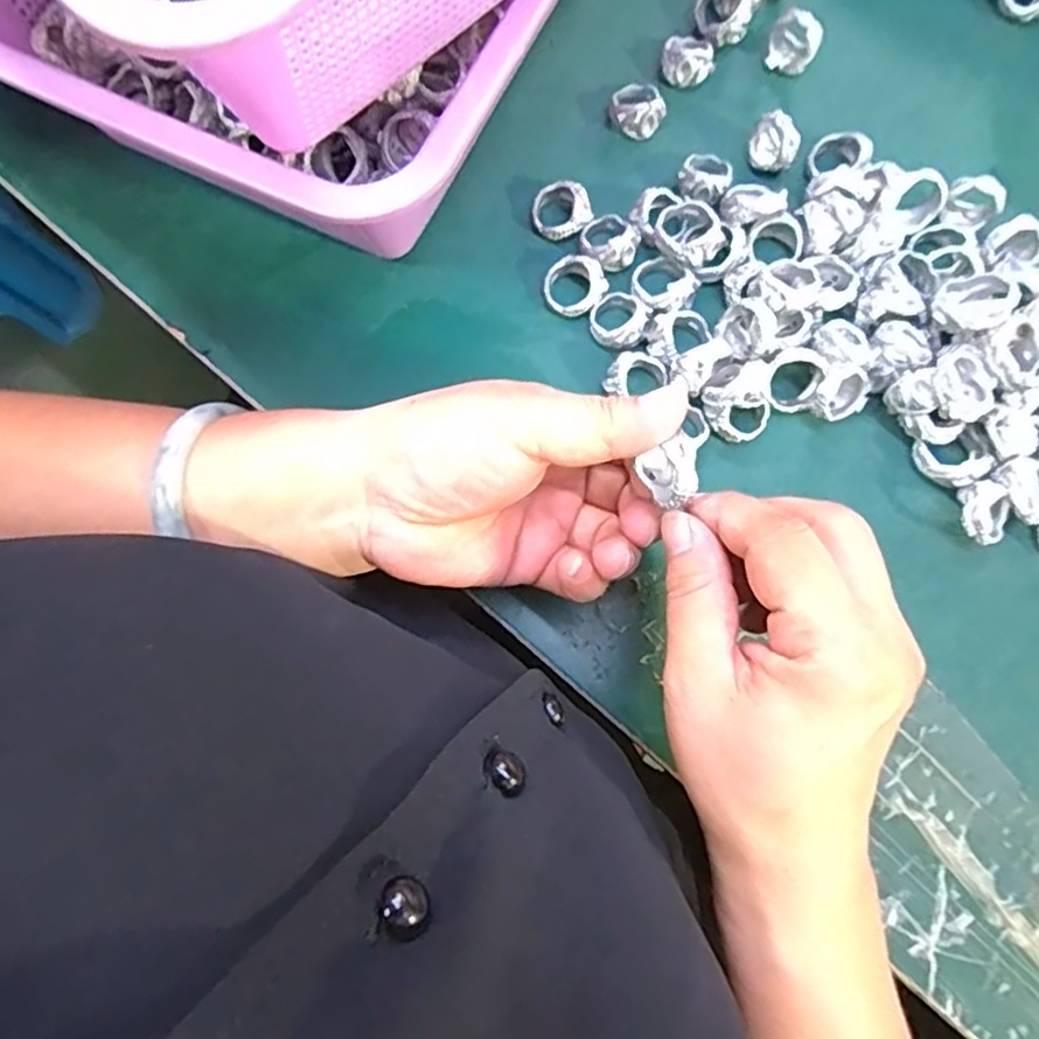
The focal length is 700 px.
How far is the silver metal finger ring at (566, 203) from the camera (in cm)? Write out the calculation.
Edge pixels: (530, 212), (592, 212)
Actual span ≈ 3.0 cm
Span in pixels = 592 - 530 = 62 px
Depth = focal length * actual span / span in pixels = 700 * 3.0 / 62 = 33.9 cm
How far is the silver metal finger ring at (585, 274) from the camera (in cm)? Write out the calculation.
Edge pixels: (543, 286), (609, 286)
Actual span ≈ 3.1 cm
Span in pixels = 609 - 543 = 66 px
Depth = focal length * actual span / span in pixels = 700 * 3.1 / 66 = 32.9 cm
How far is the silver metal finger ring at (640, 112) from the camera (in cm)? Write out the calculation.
Edge pixels: (606, 112), (667, 112)
Actual span ≈ 2.9 cm
Span in pixels = 667 - 606 = 61 px
Depth = focal length * actual span / span in pixels = 700 * 2.9 / 61 = 33.3 cm
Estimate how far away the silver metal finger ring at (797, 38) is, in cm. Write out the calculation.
Edge pixels: (807, 10), (781, 75)
Actual span ≈ 3.4 cm
Span in pixels = sqrt((807 - 781)^2 + (75 - 10)^2) = 70 px
Depth = focal length * actual span / span in pixels = 700 * 3.4 / 70 = 34.0 cm
